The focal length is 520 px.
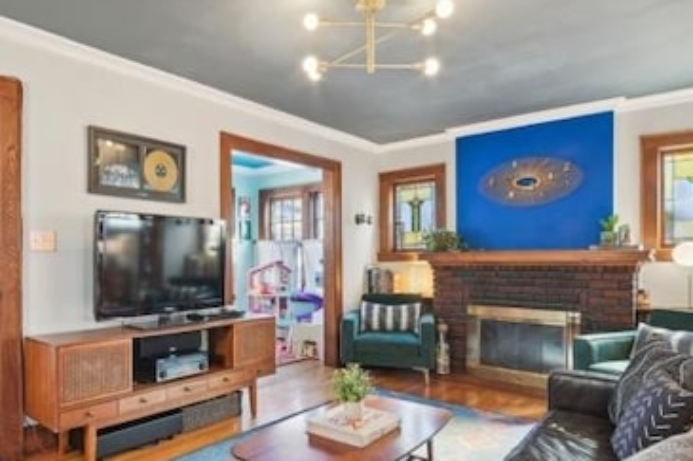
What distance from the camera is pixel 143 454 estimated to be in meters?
2.78

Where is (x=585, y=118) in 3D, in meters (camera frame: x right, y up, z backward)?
(2.00, 0.94, -5.05)

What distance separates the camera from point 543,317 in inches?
193

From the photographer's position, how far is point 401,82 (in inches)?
160

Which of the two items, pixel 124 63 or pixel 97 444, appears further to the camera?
pixel 124 63

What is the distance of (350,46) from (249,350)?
6.87 ft

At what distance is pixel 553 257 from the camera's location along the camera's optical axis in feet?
16.0

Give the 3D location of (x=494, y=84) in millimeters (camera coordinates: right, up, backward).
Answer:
(1045, 1064, -4231)

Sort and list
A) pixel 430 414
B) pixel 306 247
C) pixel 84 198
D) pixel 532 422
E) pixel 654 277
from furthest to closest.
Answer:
pixel 306 247 > pixel 654 277 > pixel 532 422 > pixel 84 198 > pixel 430 414

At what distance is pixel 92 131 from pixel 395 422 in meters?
2.46

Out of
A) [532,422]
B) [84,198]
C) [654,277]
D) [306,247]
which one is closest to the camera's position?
[84,198]

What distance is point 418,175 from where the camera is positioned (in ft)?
19.5

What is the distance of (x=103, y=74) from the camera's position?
323 centimetres

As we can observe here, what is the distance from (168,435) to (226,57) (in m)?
2.41

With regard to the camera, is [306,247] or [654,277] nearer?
[654,277]

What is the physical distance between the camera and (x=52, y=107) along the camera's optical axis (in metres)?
2.93

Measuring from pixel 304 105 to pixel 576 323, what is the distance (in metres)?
2.93

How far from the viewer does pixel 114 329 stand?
2992mm

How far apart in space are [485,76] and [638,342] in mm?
2027

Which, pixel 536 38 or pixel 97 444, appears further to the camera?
pixel 536 38

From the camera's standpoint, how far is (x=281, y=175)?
7.31 meters

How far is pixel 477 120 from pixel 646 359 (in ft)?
10.8

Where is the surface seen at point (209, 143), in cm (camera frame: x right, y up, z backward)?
(-108, 67, -401)
